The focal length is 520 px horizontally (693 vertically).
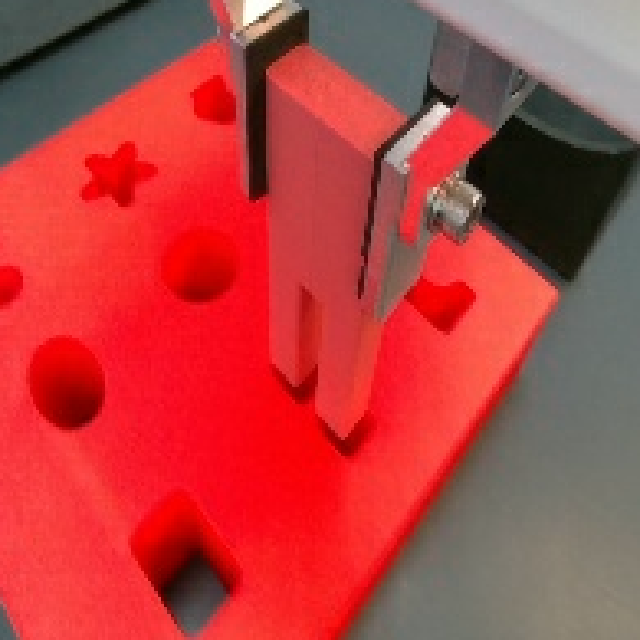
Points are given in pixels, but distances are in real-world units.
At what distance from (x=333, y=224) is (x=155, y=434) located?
0.324ft

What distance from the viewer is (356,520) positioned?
181 mm

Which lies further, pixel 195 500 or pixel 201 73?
pixel 201 73

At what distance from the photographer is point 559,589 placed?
0.738 feet

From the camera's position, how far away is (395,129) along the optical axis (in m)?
0.12

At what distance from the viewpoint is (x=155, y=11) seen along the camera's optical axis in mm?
422

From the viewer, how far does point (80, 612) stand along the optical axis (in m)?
0.16

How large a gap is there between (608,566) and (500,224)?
0.16 meters

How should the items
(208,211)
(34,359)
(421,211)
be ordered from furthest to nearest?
(208,211) > (34,359) > (421,211)

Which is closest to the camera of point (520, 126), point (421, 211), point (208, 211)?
point (421, 211)

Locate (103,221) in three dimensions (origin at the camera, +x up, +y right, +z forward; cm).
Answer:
(3.5, -10.3, 23.9)

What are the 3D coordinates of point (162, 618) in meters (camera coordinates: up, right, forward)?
(-0.072, -0.050, 0.160)

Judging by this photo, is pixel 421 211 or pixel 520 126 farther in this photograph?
pixel 520 126

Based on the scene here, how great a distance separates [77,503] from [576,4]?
0.18 m

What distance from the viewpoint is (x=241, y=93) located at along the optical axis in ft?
0.42

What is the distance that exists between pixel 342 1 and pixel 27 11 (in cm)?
25.4

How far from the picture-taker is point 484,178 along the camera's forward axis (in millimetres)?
325

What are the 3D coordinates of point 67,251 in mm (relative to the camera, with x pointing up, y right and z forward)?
(24, -115, 228)

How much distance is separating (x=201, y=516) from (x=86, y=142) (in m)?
0.17

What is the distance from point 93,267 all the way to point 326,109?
0.15 meters

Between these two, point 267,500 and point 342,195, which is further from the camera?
point 267,500

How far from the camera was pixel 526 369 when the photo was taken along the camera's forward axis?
0.916 feet

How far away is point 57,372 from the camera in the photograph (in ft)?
0.70
